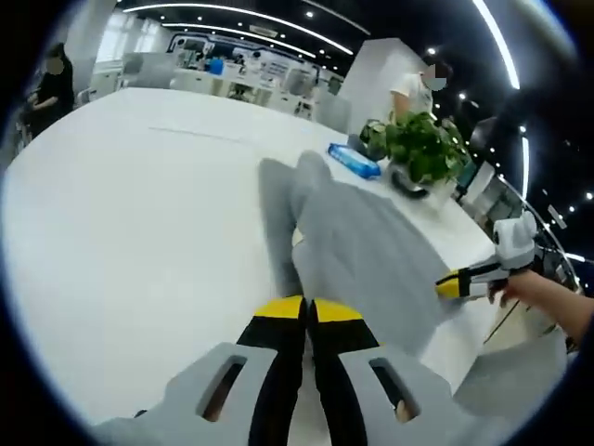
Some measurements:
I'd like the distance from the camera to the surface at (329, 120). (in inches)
approx. 84.9 inches

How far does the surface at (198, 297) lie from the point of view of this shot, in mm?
approx. 132 millimeters

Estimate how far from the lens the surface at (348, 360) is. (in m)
approx. 0.056 meters

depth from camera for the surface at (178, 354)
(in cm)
approx. 9.0 centimeters

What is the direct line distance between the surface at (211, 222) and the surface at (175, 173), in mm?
approx. 114 millimeters

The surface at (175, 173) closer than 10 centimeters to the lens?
no

